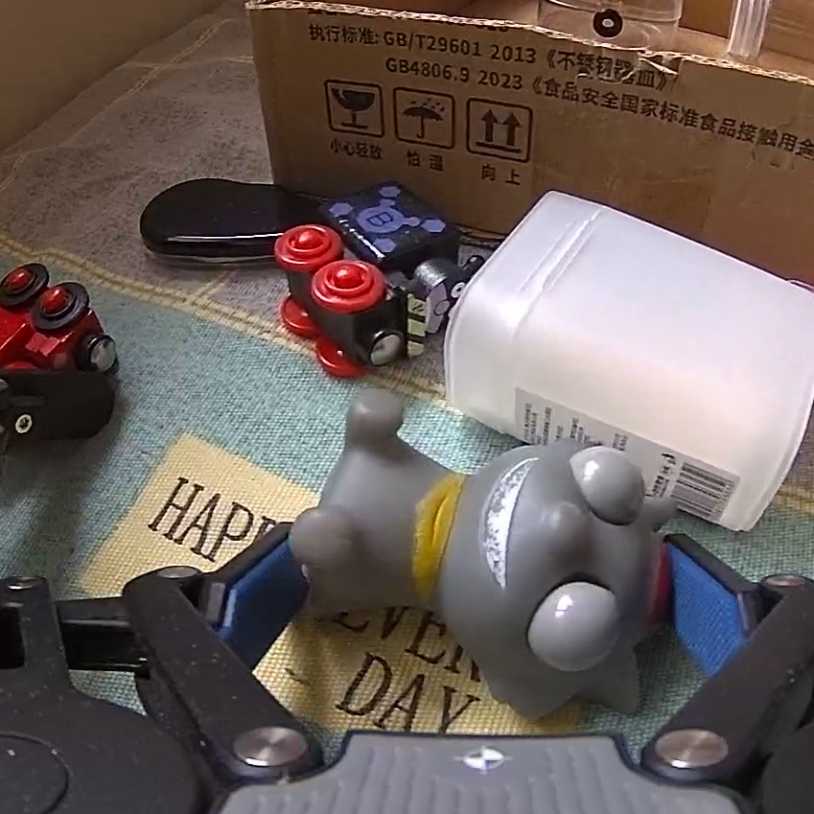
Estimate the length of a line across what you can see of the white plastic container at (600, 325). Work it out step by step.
Actual size ≈ 8.2 cm
Edges: (469, 281), (805, 424)
Apparent size = √((805 − 469)² + (424 − 281)²) = 365 px
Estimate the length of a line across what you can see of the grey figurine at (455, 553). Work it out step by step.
Actual size ≈ 6.4 cm
Edges: (299, 515), (660, 605)
Apparent size = √((660 − 299)² + (605 − 515)²) = 372 px
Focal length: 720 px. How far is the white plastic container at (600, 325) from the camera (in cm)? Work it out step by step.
Depth = focal length × actual size ÷ apparent size = 720 × 8.2 ÷ 365 = 16.2 cm
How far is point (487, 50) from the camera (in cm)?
18.8
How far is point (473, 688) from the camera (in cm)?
14.1
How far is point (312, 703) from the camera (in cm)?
13.6
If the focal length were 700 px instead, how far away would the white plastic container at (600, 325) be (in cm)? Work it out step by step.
Depth = focal length × actual size ÷ apparent size = 700 × 8.2 ÷ 365 = 15.7 cm
